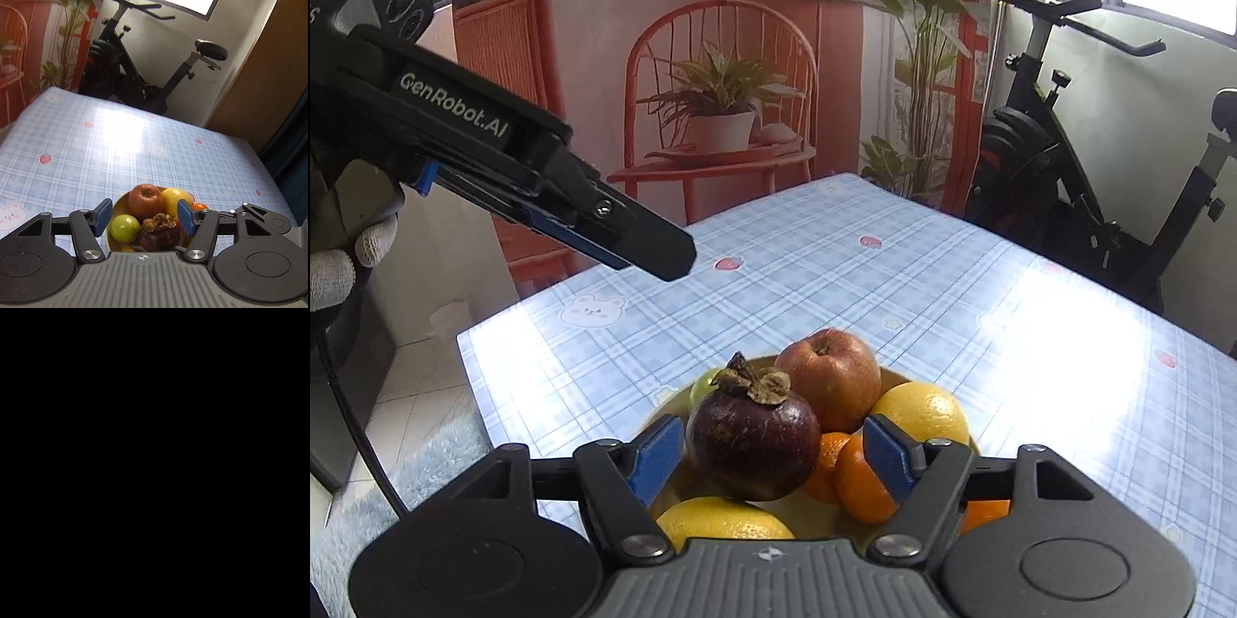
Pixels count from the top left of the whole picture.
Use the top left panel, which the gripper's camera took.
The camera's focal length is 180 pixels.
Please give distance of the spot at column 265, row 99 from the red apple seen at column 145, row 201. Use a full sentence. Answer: Measured in 3D, the distance from the spot at column 265, row 99 to the red apple seen at column 145, row 201 is 27.3 inches.
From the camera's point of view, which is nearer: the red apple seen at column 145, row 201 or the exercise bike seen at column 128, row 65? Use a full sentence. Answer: Comparing the red apple seen at column 145, row 201 and the exercise bike seen at column 128, row 65, the smaller distance from the camera belongs to the red apple.
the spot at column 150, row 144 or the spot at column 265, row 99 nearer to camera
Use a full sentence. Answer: In the comparison between the spot at column 150, row 144 and the spot at column 265, row 99, the closer to the camera is the spot at column 150, row 144.
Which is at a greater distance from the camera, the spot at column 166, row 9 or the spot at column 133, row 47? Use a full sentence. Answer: Checking the spot at column 166, row 9 against the spot at column 133, row 47, the farther from the camera turns out to be the spot at column 133, row 47.
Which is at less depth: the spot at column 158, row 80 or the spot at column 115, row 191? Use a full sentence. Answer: Looking at the spot at column 158, row 80 and the spot at column 115, row 191, what sits nearer the lens is the spot at column 115, row 191.
